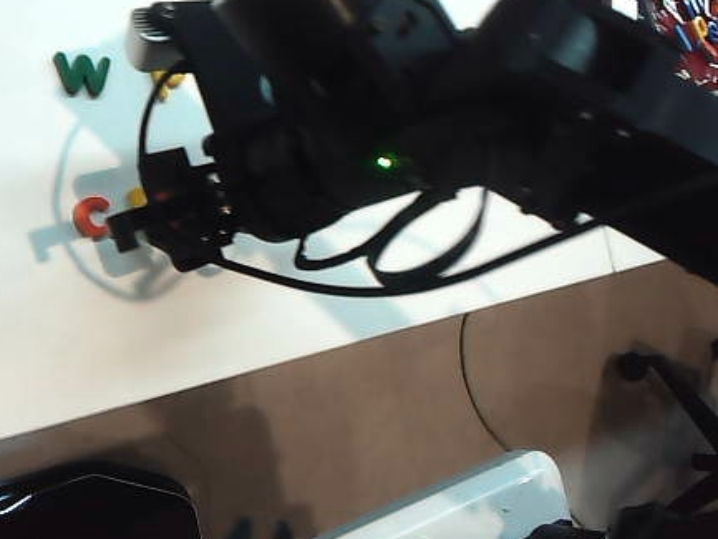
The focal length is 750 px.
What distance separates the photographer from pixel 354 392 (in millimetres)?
1463

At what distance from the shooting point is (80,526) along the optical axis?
40.90 inches

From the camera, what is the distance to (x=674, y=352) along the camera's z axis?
204.5cm

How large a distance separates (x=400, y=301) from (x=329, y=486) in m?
0.927

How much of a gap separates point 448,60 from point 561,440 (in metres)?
1.614

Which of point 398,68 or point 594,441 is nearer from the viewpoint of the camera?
point 398,68

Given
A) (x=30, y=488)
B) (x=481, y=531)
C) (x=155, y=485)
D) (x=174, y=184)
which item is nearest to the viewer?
(x=174, y=184)

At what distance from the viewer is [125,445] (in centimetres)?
120.3

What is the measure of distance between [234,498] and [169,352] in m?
0.911

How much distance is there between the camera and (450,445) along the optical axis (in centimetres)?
157.7

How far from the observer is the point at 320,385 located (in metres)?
1.423

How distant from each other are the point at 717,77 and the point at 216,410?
90.9cm

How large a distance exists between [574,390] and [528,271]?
125.5 cm

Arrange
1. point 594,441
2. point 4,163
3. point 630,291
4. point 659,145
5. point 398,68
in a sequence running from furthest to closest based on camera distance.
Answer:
point 630,291, point 594,441, point 4,163, point 398,68, point 659,145

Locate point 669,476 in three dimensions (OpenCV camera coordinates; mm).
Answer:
(785, 525, 1963)

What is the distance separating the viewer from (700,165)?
236 millimetres

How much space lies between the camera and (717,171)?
23.5 centimetres

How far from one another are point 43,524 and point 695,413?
4.990 ft

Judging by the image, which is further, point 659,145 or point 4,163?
point 4,163

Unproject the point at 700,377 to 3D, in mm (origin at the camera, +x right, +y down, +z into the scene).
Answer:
(928, 292, 2100)

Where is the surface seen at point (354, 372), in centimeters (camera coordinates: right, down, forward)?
(-1.0, 20.0, 146.9)

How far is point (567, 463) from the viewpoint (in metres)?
1.766

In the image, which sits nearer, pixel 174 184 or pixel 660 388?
pixel 174 184
